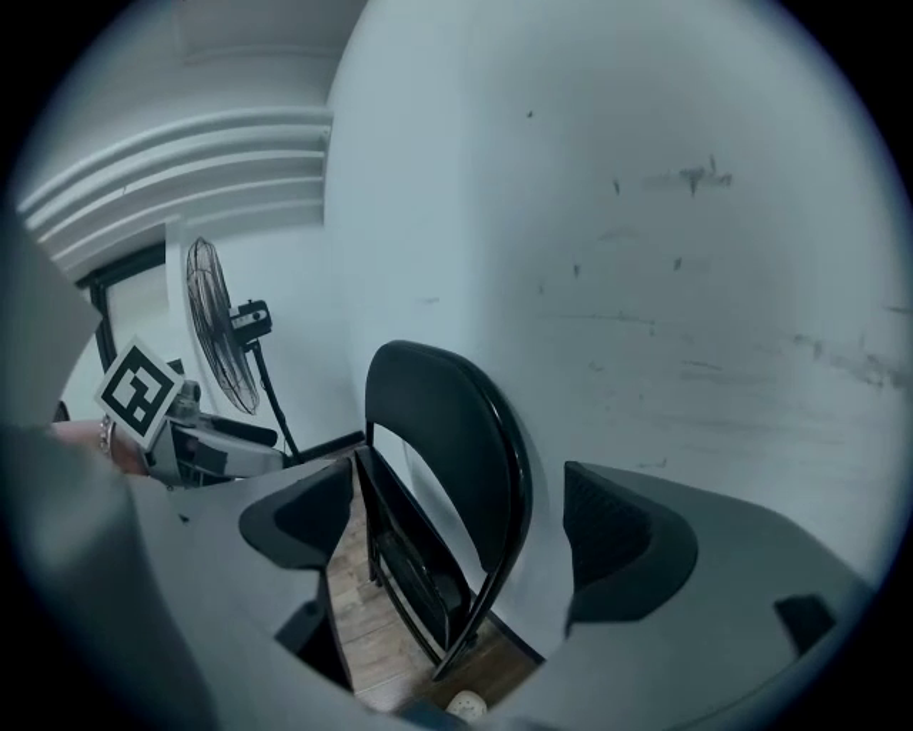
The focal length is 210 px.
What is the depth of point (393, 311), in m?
0.387
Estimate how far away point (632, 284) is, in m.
0.097
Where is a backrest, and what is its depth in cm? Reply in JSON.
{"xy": [425, 394], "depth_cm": 18.9}
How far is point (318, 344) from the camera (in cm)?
121.9
